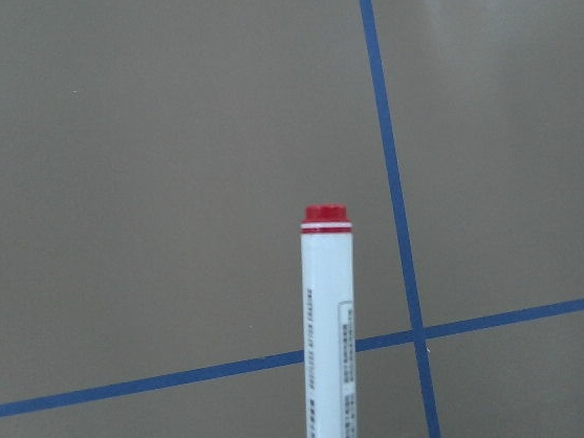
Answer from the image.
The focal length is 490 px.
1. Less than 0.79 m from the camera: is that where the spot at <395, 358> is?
yep
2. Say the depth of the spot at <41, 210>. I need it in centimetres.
39 cm
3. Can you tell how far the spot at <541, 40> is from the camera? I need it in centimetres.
42 cm
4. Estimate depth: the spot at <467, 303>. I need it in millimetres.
418 mm
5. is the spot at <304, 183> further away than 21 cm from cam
yep
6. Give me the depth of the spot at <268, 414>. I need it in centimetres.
41 cm
